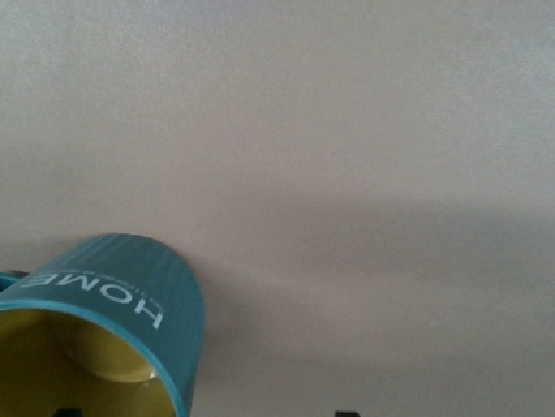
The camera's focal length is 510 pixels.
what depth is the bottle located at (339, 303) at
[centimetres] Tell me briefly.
This photo doesn't show any bottle.
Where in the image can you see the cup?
(46, 381)
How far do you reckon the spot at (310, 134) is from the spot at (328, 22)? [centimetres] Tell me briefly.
approx 4.5 centimetres
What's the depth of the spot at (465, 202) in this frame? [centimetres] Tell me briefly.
That's 22.9 centimetres.
